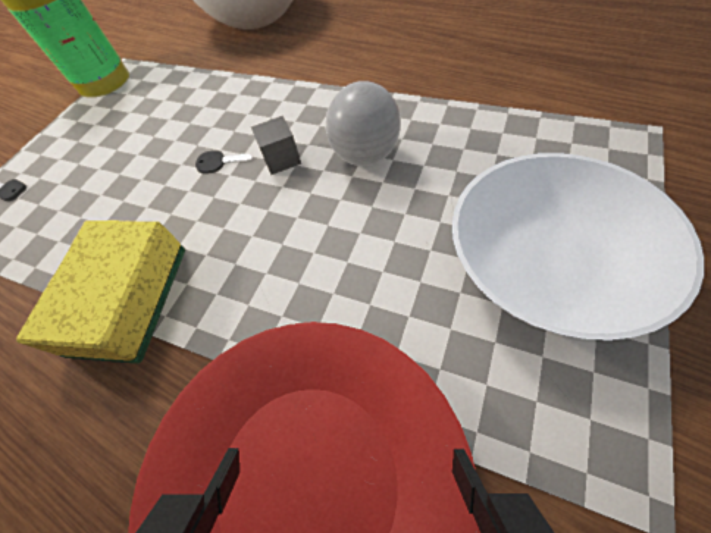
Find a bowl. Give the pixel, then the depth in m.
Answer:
(578, 245), 0.215 m

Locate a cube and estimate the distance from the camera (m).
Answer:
(276, 144), 0.262 m

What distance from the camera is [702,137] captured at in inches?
10.28

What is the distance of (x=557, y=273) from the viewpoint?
0.675 feet

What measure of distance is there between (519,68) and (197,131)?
0.309 metres

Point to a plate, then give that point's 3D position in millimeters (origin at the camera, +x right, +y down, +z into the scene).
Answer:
[315, 442], at (-22, 94, 167)

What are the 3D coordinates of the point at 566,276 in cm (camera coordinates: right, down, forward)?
(12.8, 0.8, 20.4)

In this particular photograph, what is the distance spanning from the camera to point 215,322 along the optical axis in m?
0.214

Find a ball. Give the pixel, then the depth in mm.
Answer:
(363, 124), 232 mm

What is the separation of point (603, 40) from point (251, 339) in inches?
16.52

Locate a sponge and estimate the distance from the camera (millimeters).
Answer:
[106, 292], 193 millimeters

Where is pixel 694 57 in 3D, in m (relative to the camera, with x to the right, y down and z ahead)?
(0.297, -0.180, 0.311)

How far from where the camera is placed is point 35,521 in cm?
16.2

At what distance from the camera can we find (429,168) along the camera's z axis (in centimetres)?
26.9

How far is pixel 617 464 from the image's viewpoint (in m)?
0.154

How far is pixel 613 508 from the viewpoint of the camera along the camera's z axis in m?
0.145

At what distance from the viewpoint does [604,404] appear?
168 mm

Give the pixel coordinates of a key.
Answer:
(216, 160)
